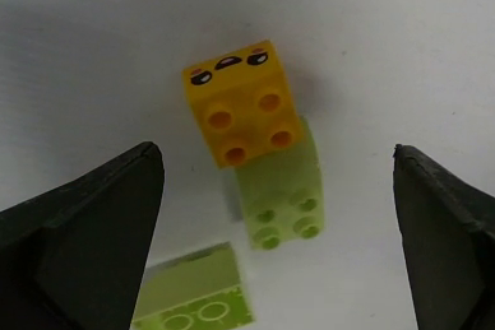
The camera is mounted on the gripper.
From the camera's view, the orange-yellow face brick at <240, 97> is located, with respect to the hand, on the left.
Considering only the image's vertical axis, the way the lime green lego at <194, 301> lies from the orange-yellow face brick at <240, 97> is down.
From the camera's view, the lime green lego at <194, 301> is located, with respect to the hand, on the left.
